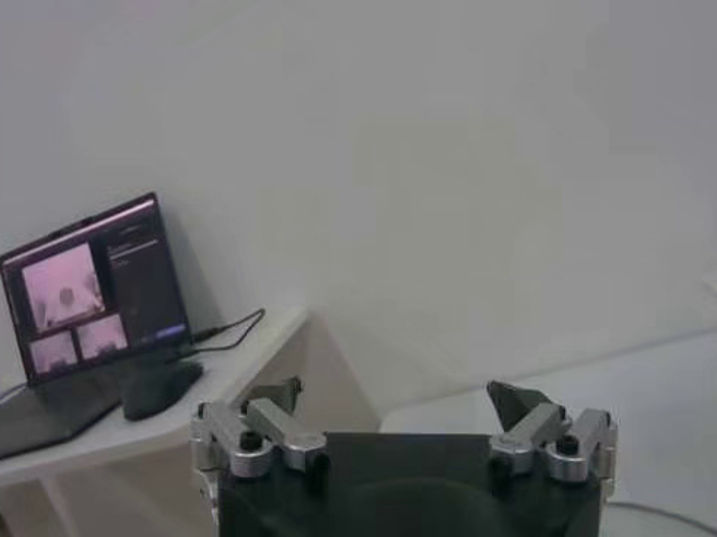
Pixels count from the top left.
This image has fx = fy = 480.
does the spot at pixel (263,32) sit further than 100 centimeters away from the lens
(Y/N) N.
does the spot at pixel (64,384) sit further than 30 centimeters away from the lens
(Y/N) Y.
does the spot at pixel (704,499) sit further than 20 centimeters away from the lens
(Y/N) Y.
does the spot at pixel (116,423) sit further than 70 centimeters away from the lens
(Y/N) N.
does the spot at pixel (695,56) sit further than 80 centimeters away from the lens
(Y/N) N.
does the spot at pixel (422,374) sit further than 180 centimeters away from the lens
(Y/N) N.
